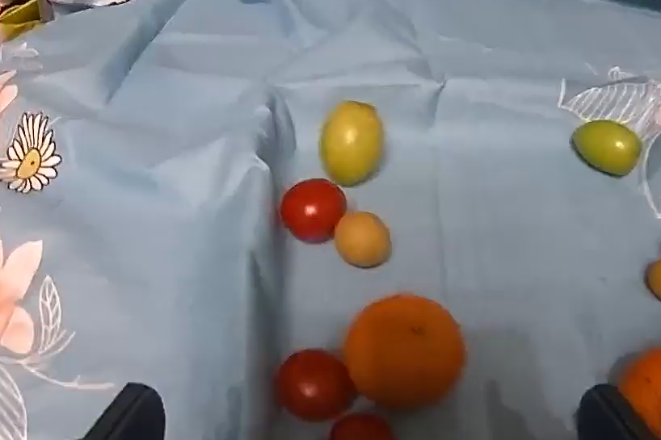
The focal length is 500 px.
> I'm wondering whether the green-yellow fruit at (351, 141) is less wide than 6cm. Return a boolean.
true
> Which lies at a shorter distance from the camera: the tan round fruit at (363, 240) or the green-yellow fruit at (351, 141)?
tan round fruit
> Give the depth of the blue floral cloth relative to the camera. (in cm) Number only.
36.2
> is the tan round fruit at (363, 240) thinner than 1cm across
Return a boolean.
false
